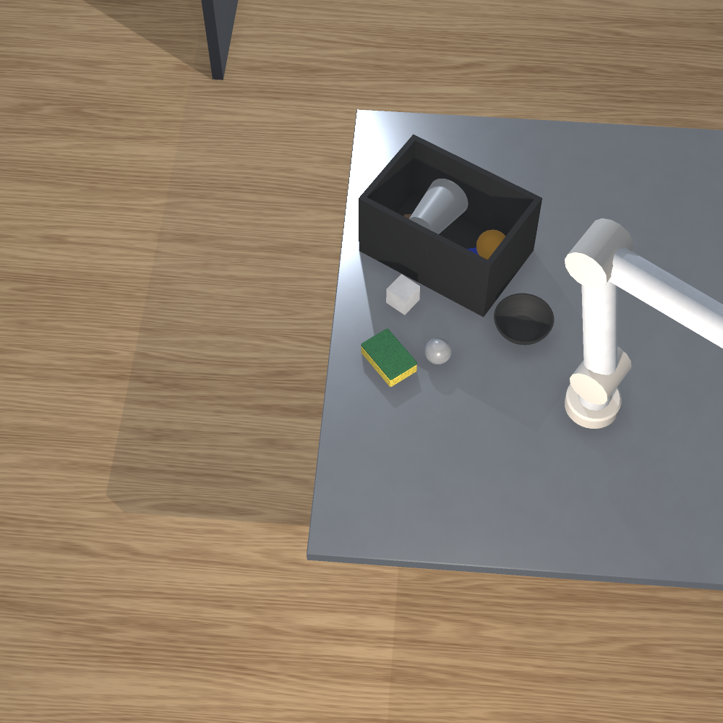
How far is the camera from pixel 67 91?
13.487ft

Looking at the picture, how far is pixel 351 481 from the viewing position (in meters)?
2.485

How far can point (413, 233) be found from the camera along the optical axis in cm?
260.4

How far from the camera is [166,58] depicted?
418.3cm

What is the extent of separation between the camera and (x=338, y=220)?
3.835m

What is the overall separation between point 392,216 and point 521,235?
0.256 meters

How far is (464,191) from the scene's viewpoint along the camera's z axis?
2736 mm

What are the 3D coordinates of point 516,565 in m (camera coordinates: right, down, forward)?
(0.277, 0.364, 2.392)

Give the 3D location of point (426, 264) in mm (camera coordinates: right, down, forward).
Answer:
(130, -193, 2656)

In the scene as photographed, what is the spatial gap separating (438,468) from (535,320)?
38.4 cm

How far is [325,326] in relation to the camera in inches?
143.36

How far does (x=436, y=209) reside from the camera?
2.675 meters

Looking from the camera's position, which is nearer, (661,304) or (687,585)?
(661,304)

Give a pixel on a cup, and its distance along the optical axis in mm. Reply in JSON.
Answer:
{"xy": [440, 205], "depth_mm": 2680}

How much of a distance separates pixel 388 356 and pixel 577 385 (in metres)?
0.372

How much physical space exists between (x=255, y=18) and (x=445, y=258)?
1.961 m

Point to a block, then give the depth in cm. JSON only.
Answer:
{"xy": [403, 294], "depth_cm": 265.1}

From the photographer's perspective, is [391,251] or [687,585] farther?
[391,251]

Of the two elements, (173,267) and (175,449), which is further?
(173,267)
